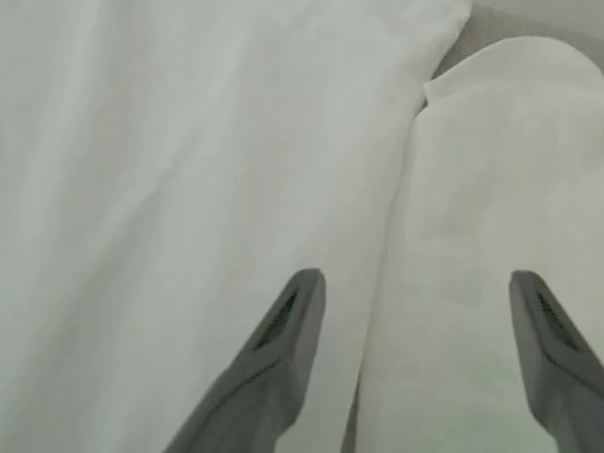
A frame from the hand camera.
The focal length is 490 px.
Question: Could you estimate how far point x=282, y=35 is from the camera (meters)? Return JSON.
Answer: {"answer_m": 0.205}

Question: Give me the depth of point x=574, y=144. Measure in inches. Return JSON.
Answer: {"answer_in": 6.4}

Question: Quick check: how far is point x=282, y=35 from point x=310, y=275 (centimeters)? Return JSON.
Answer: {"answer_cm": 13.4}

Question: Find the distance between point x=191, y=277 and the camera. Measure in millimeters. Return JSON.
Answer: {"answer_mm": 128}

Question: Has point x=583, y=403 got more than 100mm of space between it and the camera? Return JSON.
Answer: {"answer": false}

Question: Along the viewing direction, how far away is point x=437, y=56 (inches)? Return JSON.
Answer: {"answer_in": 7.8}

